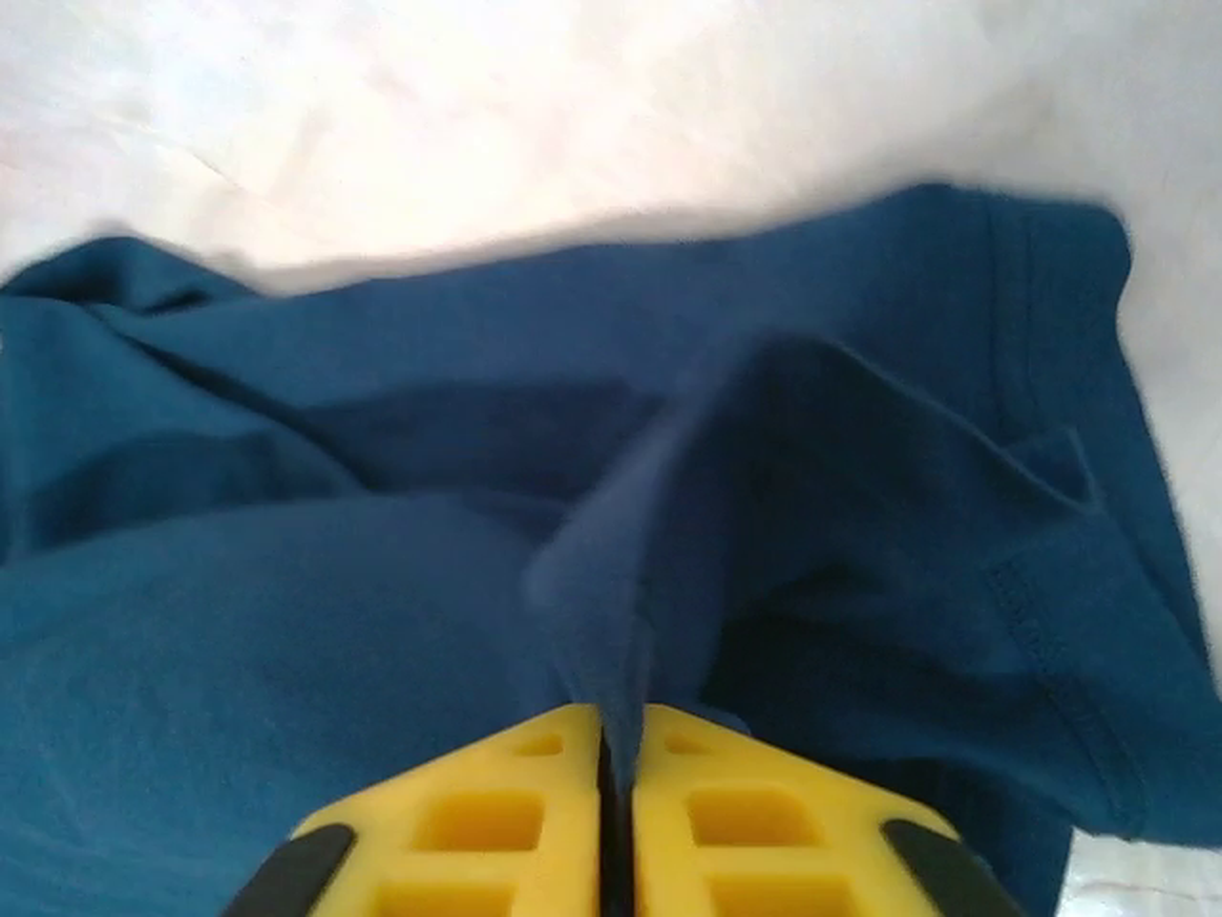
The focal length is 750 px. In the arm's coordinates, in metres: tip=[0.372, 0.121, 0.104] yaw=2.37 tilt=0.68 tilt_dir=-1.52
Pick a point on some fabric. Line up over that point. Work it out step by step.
Fabric: pixel (816, 478)
Going straight down, the gripper lands at: (796, 622)
Gap right in the picture ≈ 0.005 m
Gap up in the picture ≈ 0.030 m
Picture right, in the arm's axes = (cos(yaw), sin(yaw)) = (cos(2.37), sin(2.37)) = (-0.717, 0.697)
Picture up, in the arm's axes = (-sin(yaw), cos(yaw)) = (-0.697, -0.717)
Move = gap right * picture right + gap up * picture up = 0.005 * (-0.717, 0.697) + 0.030 * (-0.697, -0.717) = (-0.024, -0.018) m
Target = tip + move = (0.372, 0.121) + (-0.024, -0.018) = (0.348, 0.103) m
Distance to move = sqrt((-0.024)^2 + (-0.018)^2) = 0.030 m
Already lined up (within 0.02 m)? 0.030 >= 0.02, so no
